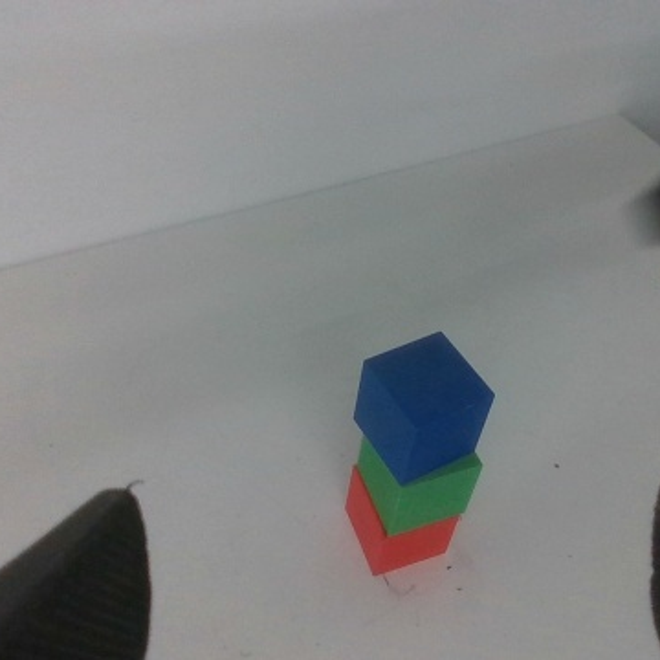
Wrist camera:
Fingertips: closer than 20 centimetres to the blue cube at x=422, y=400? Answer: No
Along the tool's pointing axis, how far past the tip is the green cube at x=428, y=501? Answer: 0.298 metres
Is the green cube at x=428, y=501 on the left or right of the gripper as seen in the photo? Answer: Right
